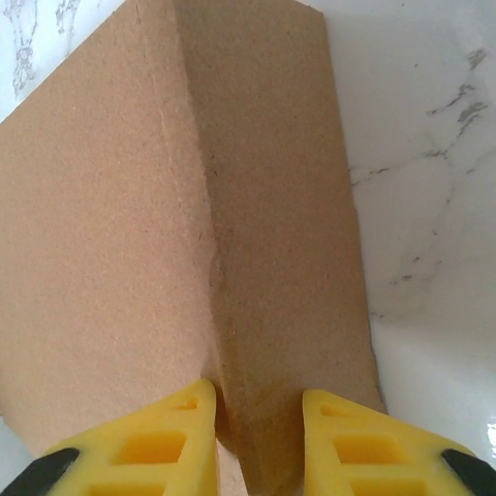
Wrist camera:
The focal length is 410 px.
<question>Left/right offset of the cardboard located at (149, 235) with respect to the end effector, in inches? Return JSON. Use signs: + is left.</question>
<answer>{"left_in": 1}</answer>
